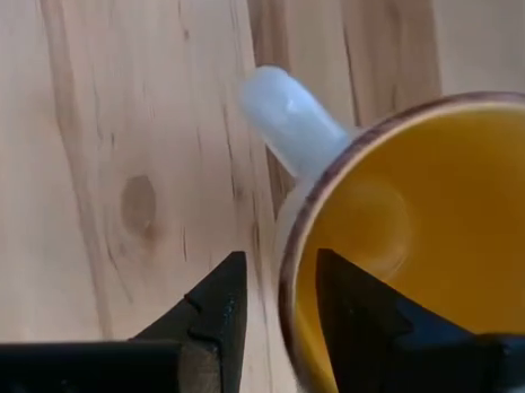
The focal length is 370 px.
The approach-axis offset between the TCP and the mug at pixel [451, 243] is 1.3in.
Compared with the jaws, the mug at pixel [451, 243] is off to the right.
